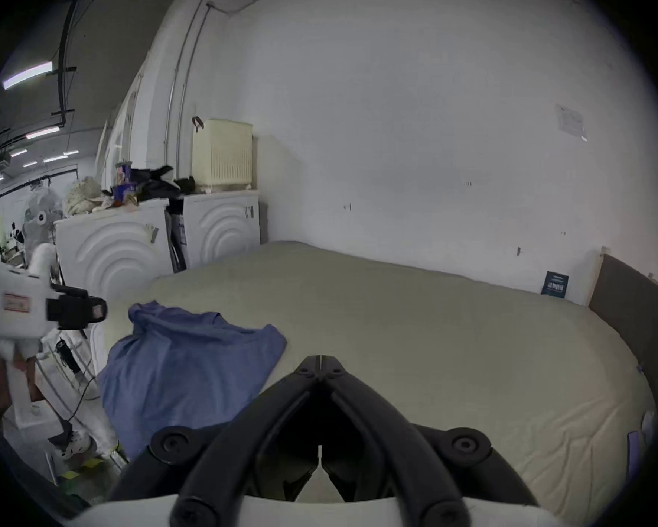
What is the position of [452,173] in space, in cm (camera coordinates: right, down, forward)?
(60.4, -43.7, 86.1)

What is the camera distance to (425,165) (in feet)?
3.002

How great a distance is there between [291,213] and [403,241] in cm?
74.3

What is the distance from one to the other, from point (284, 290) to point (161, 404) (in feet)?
1.655

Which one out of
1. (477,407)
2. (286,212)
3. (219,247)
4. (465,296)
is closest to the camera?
(477,407)

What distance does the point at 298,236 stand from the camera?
1.387 meters

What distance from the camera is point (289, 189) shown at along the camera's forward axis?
4.370ft

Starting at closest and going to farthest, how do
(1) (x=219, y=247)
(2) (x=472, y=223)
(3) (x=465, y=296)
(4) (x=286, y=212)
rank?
(3) (x=465, y=296)
(2) (x=472, y=223)
(1) (x=219, y=247)
(4) (x=286, y=212)

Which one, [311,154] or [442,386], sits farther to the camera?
[311,154]

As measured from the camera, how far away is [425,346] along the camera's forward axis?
448 millimetres

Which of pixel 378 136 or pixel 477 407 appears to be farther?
pixel 378 136

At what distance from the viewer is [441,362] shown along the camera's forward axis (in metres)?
0.395

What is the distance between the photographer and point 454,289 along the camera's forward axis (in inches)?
30.41

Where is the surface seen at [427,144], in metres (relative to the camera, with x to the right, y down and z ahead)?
(0.497, -0.593, 0.877)

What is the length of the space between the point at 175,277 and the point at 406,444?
944 millimetres

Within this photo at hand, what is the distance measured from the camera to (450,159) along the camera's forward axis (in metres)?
0.847

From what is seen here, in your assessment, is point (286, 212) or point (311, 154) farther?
point (286, 212)

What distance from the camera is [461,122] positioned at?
0.756m

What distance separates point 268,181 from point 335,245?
0.682 meters

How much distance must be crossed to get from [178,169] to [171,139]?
29.1 centimetres

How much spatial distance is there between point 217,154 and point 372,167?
3.066ft

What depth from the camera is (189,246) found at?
0.915m

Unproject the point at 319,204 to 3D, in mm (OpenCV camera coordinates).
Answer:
(-57, -359, 1257)
